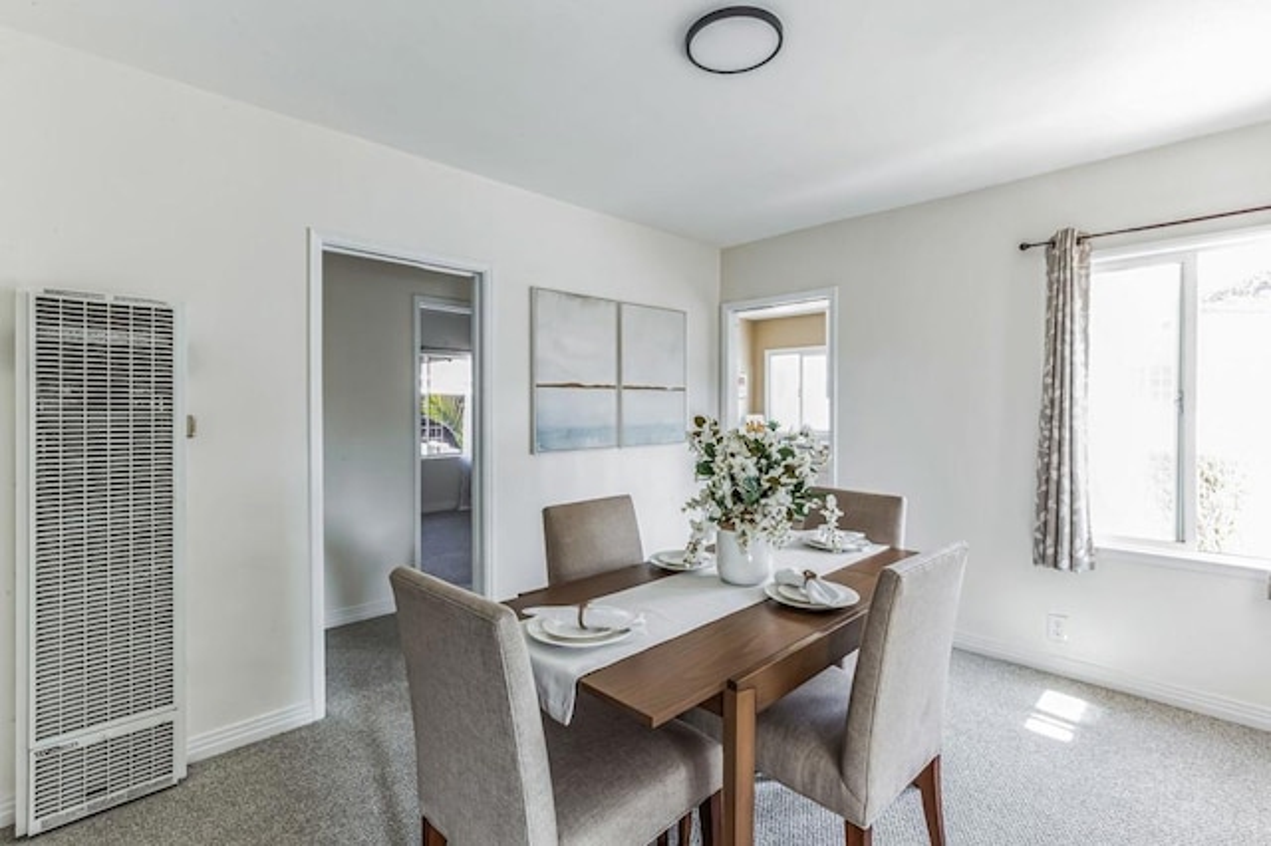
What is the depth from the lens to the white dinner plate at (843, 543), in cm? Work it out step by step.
Edges: (801, 543), (868, 540)
Physical size across the line of sight: about 27.2 cm
Size in pixels = sqrt((868 - 801)^2 + (543 - 540)^2) = 67 px
Focal length: about 620 px
Depth = focal length * physical size / size in pixels = 620 * 27.2 / 67 = 251.7 cm
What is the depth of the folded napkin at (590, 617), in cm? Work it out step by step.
Edges: (522, 614), (644, 618)
Physical size across the line of sight: about 32.4 cm
Size in pixels = sqrt((644 - 522)^2 + (618 - 614)^2) = 122 px
Depth = focal length * physical size / size in pixels = 620 * 32.4 / 122 = 164.7 cm
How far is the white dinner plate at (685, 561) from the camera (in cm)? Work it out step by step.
Edges: (650, 562), (713, 560)
Physical size across the line of sight: about 23.6 cm
Size in pixels = sqrt((713 - 650)^2 + (562 - 560)^2) = 63 px
Depth = focal length * physical size / size in pixels = 620 * 23.6 / 63 = 232.3 cm
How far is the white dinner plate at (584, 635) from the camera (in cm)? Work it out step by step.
Edges: (523, 623), (631, 633)
Physical size across the line of sight: about 26.9 cm
Size in pixels = sqrt((631 - 523)^2 + (633 - 623)^2) = 108 px
Depth = focal length * physical size / size in pixels = 620 * 26.9 / 108 = 154.4 cm
